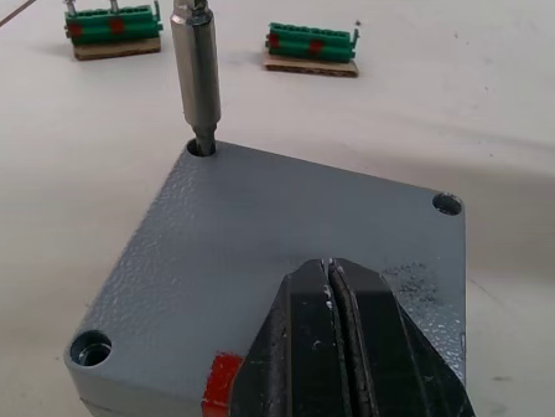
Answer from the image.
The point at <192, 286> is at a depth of 10.6 cm.
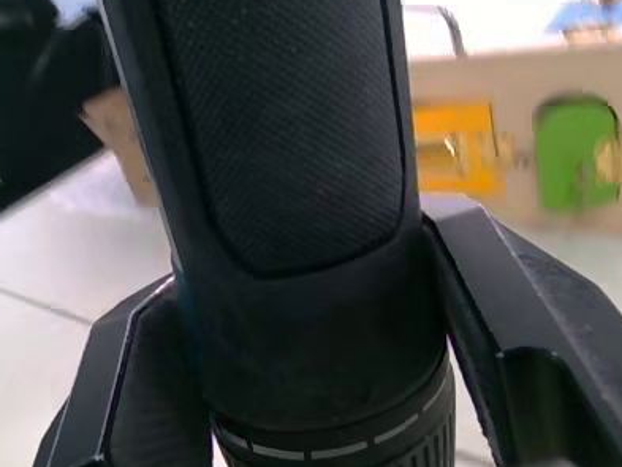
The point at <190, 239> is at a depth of 7.1 cm.
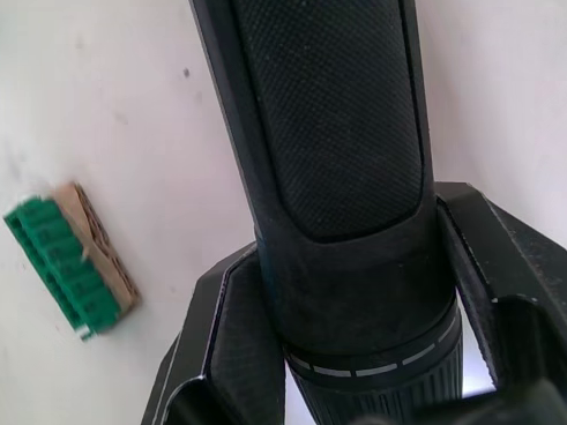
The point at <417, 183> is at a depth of 7.1 cm.
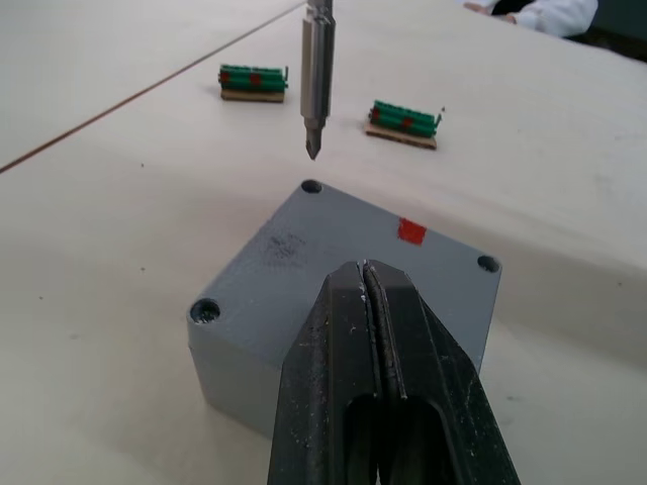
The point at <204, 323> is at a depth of 10.3 cm.
